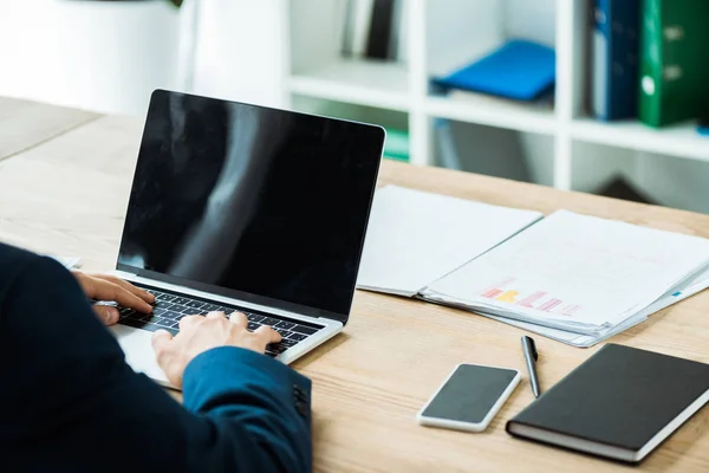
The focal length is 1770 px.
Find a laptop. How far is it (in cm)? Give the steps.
Location: (246, 220)
Edge pixels: (111, 329), (381, 128)
Span in the image = √((381 − 111)² + (329 − 128)²) = 337 px
True span ≈ 37.5 cm
Distance = focal length × true span / span in the image = 1770 × 37.5 / 337 = 197.0 cm
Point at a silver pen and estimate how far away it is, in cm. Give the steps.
Location: (532, 363)
Edge pixels: (525, 335), (537, 396)
Span in the image = √((537 − 525)² + (396 − 335)²) = 62 px
True span ≈ 6.5 cm
Distance = focal length × true span / span in the image = 1770 × 6.5 / 62 = 185.6 cm
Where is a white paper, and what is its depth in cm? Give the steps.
Location: (429, 238)
Edge pixels: (363, 254), (540, 214)
Span in the image = √((540 − 363)² + (254 − 214)²) = 181 px
True span ≈ 22.0 cm
Distance = focal length × true span / span in the image = 1770 × 22.0 / 181 = 215.1 cm
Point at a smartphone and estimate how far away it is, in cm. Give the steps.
Location: (469, 397)
Edge pixels: (418, 422), (519, 371)
Span in the image = √((519 − 418)² + (422 − 371)²) = 113 px
True span ≈ 11.3 cm
Distance = focal length × true span / span in the image = 1770 × 11.3 / 113 = 177.0 cm
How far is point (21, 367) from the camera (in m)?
1.469
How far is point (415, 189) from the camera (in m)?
2.297
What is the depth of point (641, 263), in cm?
203.3
